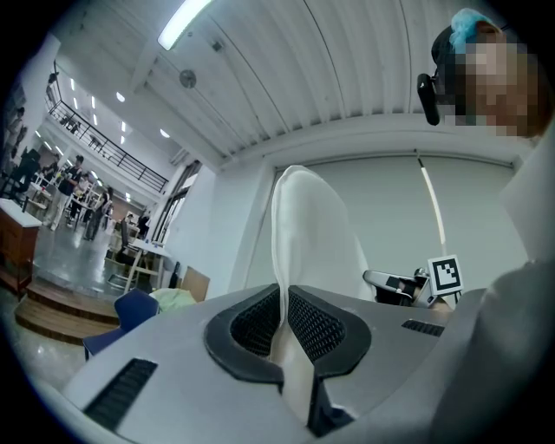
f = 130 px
[INFO] the point at [164, 231] depth value: 3.58 m
[INFO] depth reading for the point at [185, 300]: 0.88 m
[INFO] the point at [217, 158] distance from lens: 2.04 m
[INFO] farther of the point at [271, 107] and the point at [173, 251]: the point at [173, 251]
[INFO] farther object (the point at [231, 117] | the point at [211, 186]): the point at [211, 186]
[INFO] est. distance the point at [271, 107] to the point at [217, 158]: 1.33 m
[INFO] Euclidean distance the point at [164, 231] to the point at [211, 186]: 3.24 m
